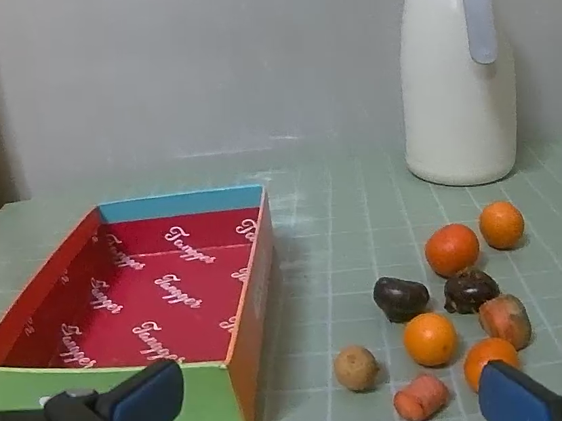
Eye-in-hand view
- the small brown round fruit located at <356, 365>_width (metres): 0.024
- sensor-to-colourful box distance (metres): 0.411
